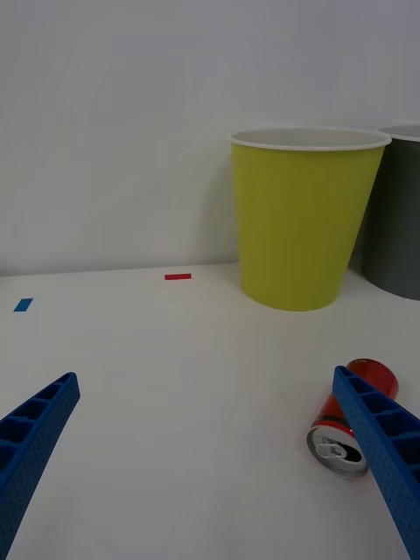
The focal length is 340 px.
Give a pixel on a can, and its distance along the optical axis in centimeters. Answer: (332,417), 28.7 centimeters
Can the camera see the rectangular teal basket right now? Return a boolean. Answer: False
